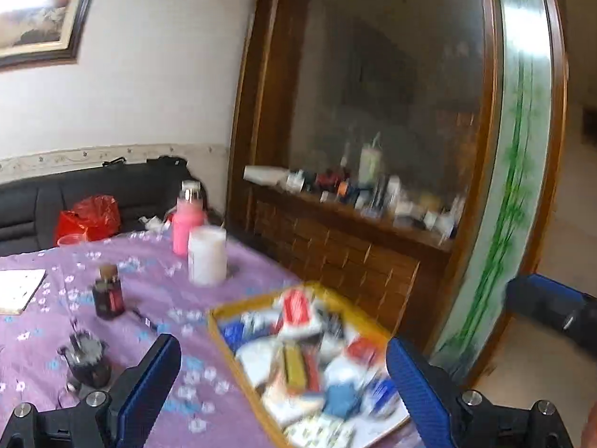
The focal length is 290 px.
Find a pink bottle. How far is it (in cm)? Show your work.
Position in the image: (189, 217)
Edges: (179, 255), (199, 182)
Span in the image = √((199 - 179)² + (255 - 182)²) = 76 px
Physical span ≈ 19.5 cm
Distance from the camera = focal length × physical span / span in the image = 290 × 19.5 / 76 = 74.4 cm
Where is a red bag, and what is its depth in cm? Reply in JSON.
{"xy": [94, 219], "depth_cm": 117.7}
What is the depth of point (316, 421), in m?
0.300
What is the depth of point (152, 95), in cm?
153.3
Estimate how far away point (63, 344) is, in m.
0.359
